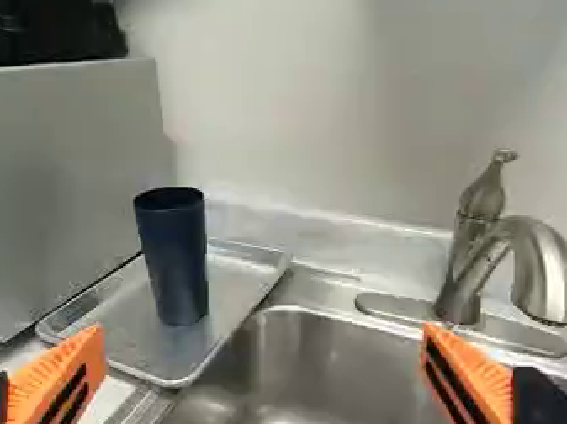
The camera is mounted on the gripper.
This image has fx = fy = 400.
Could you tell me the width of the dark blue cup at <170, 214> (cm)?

That'd be about 7.5 centimeters.

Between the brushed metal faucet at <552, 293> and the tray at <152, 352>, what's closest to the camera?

The brushed metal faucet is the nearer one.

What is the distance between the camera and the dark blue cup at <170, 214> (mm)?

Roughly 459 millimeters.

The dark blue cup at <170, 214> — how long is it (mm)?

About 183 millimeters, I think.

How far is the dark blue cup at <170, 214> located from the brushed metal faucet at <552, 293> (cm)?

About 36.4 centimeters apart.

